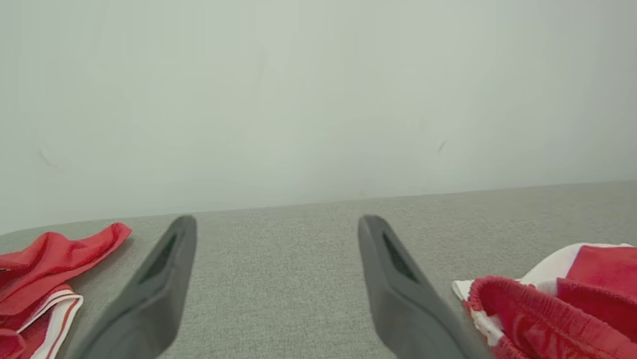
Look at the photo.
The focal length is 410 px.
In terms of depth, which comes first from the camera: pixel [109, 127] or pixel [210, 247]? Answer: Pixel [210, 247].
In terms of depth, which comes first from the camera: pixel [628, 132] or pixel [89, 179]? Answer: Pixel [89, 179].
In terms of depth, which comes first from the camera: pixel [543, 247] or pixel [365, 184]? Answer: Pixel [543, 247].
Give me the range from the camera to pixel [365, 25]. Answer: 520 mm.
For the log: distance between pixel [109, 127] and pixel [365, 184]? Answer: 361 mm.
